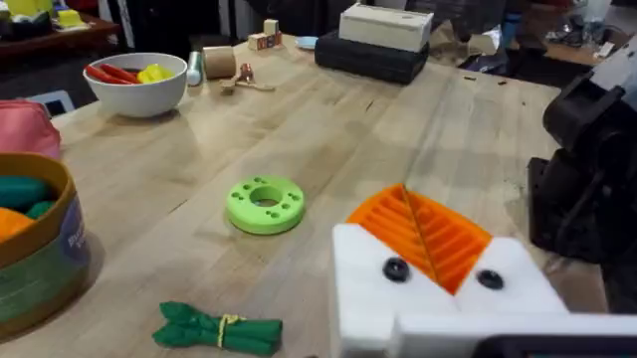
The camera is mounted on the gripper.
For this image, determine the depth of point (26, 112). The estimated depth of point (26, 112) from the camera is 17.5 inches.
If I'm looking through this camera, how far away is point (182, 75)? From the lens, point (182, 75) is about 22.8 inches away.
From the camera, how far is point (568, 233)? From the viewpoint of this photo, point (568, 233) is 16.0 inches away.
